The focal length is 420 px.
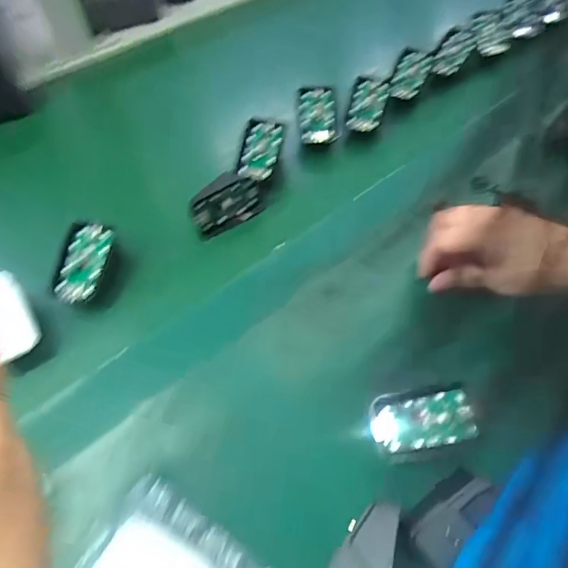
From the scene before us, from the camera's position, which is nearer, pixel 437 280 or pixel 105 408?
pixel 105 408

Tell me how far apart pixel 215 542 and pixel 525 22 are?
2.378ft

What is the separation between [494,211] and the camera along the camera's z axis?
34.2 centimetres

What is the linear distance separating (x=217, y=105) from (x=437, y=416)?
2.238ft

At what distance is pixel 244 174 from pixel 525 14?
19.20 inches

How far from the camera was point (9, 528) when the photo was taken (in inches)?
5.13

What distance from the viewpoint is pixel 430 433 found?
0.286m

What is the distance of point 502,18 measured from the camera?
57.4 cm

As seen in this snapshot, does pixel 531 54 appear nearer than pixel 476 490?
No

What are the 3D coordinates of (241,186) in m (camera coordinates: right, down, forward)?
(-0.041, -0.093, 0.405)

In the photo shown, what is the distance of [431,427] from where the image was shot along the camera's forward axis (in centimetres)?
28.7

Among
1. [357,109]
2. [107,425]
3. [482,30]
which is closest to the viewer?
[107,425]

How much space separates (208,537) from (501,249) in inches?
11.47

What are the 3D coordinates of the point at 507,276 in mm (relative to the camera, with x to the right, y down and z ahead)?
(171, -5, 325)

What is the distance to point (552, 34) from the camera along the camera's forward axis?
607 millimetres

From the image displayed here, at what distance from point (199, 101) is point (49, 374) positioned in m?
0.567

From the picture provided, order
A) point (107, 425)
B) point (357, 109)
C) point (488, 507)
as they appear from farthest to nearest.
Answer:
point (357, 109) → point (107, 425) → point (488, 507)

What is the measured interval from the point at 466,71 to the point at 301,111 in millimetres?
242

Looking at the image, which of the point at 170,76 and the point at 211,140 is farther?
the point at 211,140

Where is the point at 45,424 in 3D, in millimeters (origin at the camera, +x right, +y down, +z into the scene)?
(-176, 104, 314)

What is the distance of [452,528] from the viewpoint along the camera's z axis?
0.257 m

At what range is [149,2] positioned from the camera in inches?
24.20

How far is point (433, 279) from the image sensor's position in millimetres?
368
